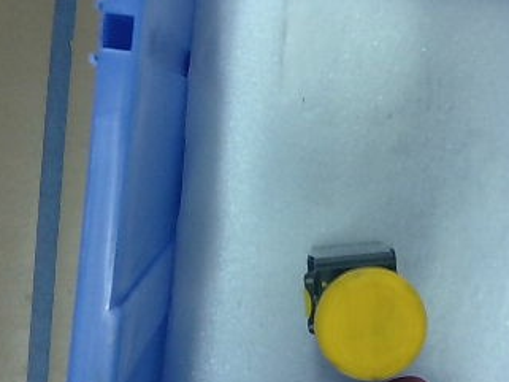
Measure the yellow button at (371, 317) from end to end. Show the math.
Actual span ≈ 3.8 cm
Endpoints: (371, 268), (371, 379)
Span in pixels = 379 − 268 = 111 px
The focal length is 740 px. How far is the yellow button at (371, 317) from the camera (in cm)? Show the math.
Depth = focal length × actual span / span in pixels = 740 × 3.8 / 111 = 25.3 cm
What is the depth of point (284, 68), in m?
0.32
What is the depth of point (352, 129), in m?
0.32
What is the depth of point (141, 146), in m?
0.24
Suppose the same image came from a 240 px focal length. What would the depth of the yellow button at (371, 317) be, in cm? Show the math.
Depth = focal length × actual span / span in pixels = 240 × 3.8 / 111 = 8.2 cm
